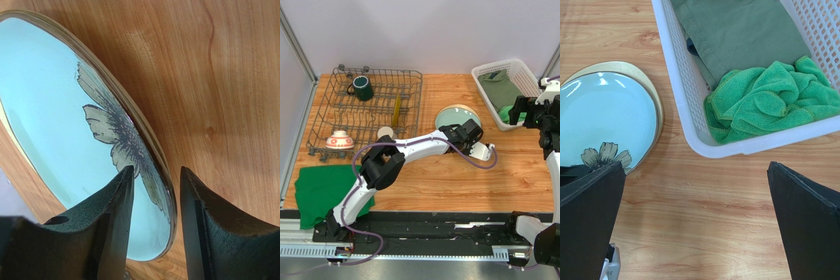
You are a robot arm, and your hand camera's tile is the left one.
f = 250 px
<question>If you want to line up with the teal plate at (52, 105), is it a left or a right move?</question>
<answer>left</answer>
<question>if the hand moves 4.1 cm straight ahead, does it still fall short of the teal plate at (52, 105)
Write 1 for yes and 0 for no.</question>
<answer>1</answer>
